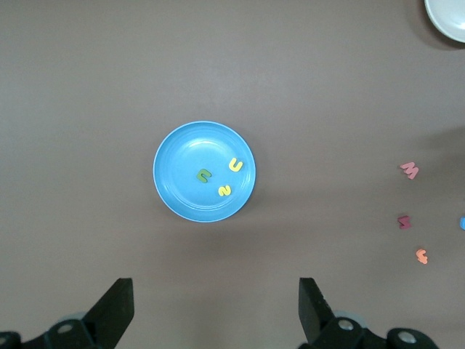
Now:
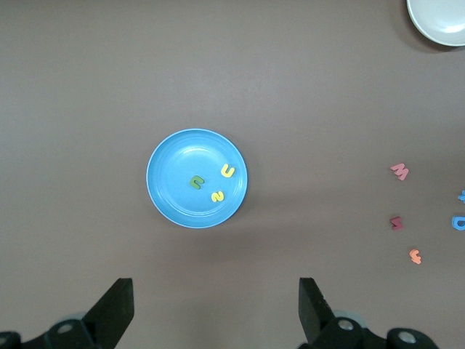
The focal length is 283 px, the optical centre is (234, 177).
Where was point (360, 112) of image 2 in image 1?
[371, 109]
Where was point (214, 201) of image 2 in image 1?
[221, 195]
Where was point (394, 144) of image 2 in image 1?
[404, 142]
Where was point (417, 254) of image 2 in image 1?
[424, 254]
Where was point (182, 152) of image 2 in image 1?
[190, 144]
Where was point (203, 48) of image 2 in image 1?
[214, 39]
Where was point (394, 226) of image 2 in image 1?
[401, 225]
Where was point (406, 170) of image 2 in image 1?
[416, 169]
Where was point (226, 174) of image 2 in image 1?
[234, 168]
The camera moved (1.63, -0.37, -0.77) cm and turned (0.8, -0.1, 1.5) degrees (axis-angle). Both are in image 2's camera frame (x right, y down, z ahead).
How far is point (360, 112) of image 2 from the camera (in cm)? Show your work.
Same point in image 1: (371, 109)
Lens distortion: small
Without the rotation = (371, 109) rotated by (-0.8, 0.1, -1.5) degrees = (369, 110)
Parallax in x = 369 - 360 = 9 px, too small to triangulate
Estimated depth ≈ 55.6 cm
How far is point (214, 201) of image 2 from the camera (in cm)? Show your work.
Same point in image 1: (221, 195)
Lens distortion: small
Without the rotation = (221, 195) rotated by (-0.8, 0.1, -1.5) degrees = (222, 199)
Parallax in x = 222 - 214 = 8 px, too small to triangulate
Estimated depth ≈ 57.1 cm
